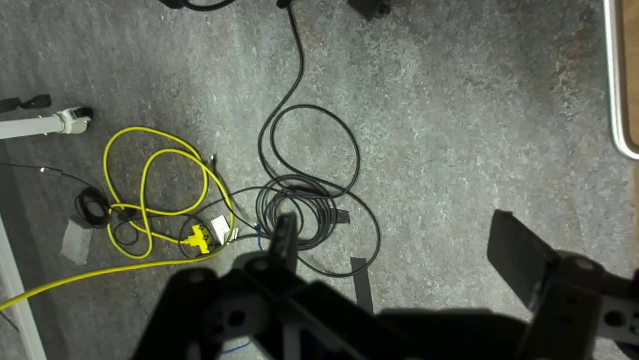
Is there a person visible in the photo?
No, there is no person visible in the photo.
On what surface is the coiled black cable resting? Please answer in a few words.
A mottled grey floor
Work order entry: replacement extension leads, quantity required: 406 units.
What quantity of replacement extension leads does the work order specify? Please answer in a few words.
406 units
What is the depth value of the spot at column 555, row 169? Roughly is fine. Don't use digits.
eighty-five centimetres
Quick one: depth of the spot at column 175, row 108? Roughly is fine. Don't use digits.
one hundred twenty-one centimetres
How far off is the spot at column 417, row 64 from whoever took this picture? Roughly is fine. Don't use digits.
ninety-one centimetres
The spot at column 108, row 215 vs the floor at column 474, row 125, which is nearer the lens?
the floor at column 474, row 125
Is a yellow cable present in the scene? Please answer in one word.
Yes
